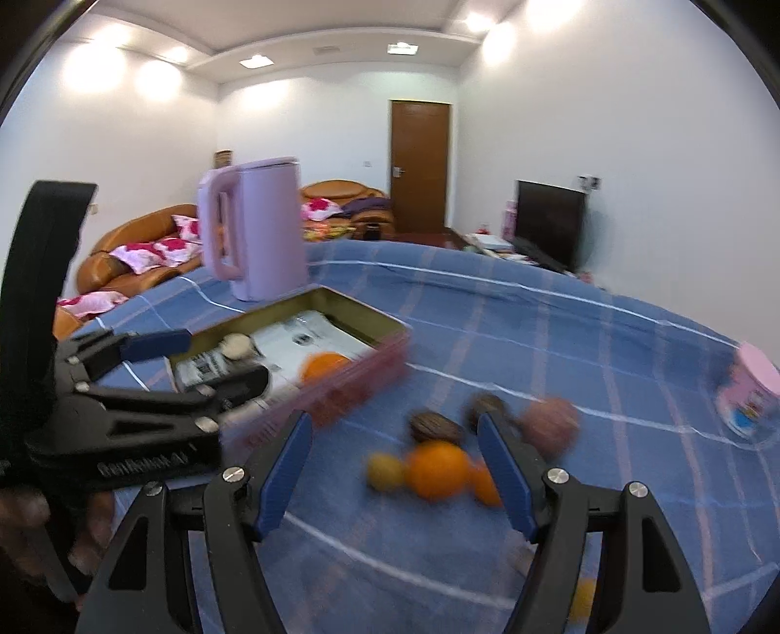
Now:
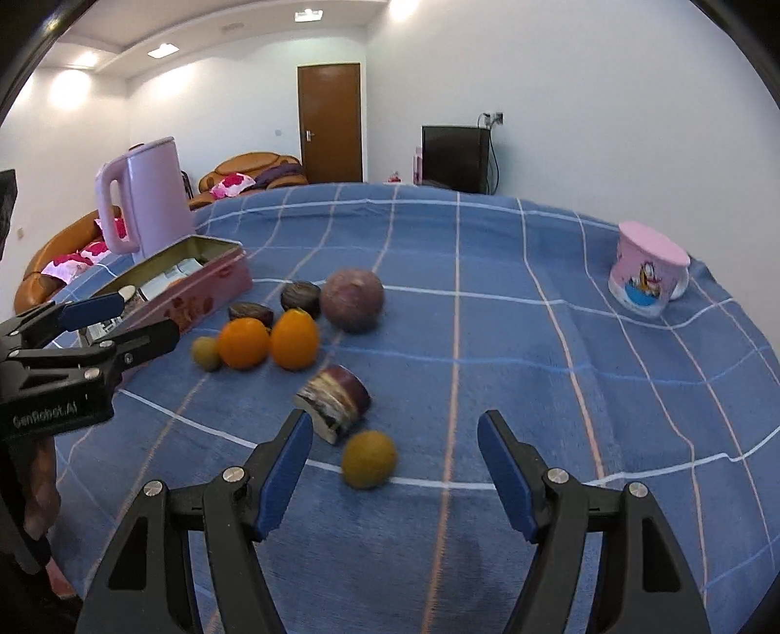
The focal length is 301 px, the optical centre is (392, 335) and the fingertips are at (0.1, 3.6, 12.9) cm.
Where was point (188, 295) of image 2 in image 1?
[347, 387]
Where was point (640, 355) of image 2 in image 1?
[740, 482]
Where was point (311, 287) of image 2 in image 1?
[499, 403]
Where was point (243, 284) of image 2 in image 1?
[402, 371]
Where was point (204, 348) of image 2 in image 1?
[389, 472]
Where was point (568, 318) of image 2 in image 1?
[698, 449]
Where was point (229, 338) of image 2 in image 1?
[426, 468]
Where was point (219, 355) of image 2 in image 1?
[409, 485]
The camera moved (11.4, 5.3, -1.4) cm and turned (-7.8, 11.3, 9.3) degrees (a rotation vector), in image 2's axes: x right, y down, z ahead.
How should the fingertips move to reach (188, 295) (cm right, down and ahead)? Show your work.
Same point in image 1: (347, 387)
Lens distortion: too large to triangulate
Depth by eye ≈ 22.9 cm
Right of the camera ≈ -18.9 cm
Down from the camera ≈ -3.7 cm
Offset = (right, down, depth) − fingertips = (-18.9, -3.7, 22.9) − (0.1, 3.6, 12.9) = (-19.0, -7.3, 10.0) cm
Between the fingers? no
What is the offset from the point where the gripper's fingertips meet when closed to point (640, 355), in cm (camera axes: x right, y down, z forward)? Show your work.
Same point in image 1: (740, 482)
Lens distortion: too large to triangulate
Depth by eye ≈ 20.5 cm
Right of the camera ≈ 22.8 cm
Down from the camera ≈ 1.8 cm
Offset = (right, down, depth) − fingertips = (22.8, 1.8, 20.5) − (0.1, 3.6, 12.9) = (22.7, -1.8, 7.6) cm
Between the fingers? no
